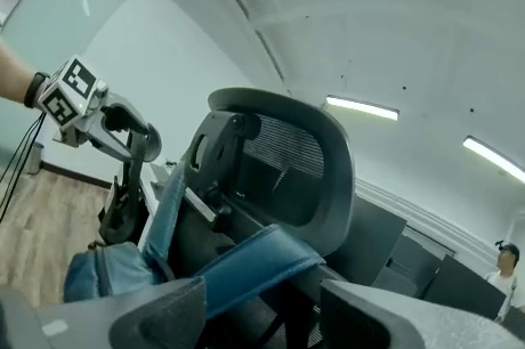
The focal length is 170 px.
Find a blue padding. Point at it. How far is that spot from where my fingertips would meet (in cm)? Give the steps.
Where the fingertips would meet: at (250, 277), depth ~ 10.7 cm
Blue padding: at (272, 257), depth ~ 17.1 cm
Ahead = object depth - fingertip depth = 17.1 - 10.7 = 6.4 cm
Right of the fingertips ~ 1.8 cm
Down from the fingertips ~ 1.0 cm
Straight-line distance = sqrt(ahead**2 + right**2 + down**2) = sqrt(6.4**2 + 1.8**2 + 1.0**2) = 6.7 cm
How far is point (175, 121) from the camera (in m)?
2.081
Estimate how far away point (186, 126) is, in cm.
222.1
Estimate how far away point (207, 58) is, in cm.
191.1
